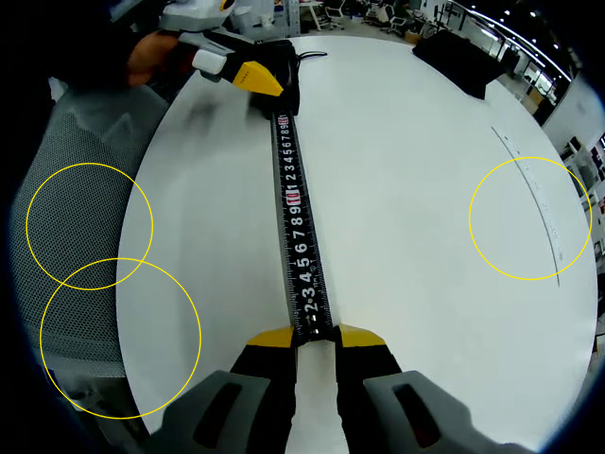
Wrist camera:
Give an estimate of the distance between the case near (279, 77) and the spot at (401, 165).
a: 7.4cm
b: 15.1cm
b: 15.1cm
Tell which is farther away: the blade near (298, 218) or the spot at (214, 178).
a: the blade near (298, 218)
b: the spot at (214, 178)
b: the spot at (214, 178)
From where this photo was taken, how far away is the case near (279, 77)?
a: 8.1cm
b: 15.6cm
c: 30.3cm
b: 15.6cm
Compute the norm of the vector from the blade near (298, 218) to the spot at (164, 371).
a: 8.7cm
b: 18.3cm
b: 18.3cm
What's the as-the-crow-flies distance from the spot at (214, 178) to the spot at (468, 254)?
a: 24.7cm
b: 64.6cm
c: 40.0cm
a: 24.7cm
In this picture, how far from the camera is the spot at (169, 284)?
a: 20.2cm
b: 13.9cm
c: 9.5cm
b: 13.9cm
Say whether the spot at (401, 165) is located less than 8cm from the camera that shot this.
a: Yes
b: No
b: No
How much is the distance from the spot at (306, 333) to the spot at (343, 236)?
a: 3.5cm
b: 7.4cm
b: 7.4cm
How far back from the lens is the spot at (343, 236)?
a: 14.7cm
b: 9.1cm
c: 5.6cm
a: 14.7cm
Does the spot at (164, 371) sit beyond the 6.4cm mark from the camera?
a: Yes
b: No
a: Yes
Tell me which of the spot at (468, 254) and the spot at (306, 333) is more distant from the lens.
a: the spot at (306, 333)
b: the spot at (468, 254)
b: the spot at (468, 254)
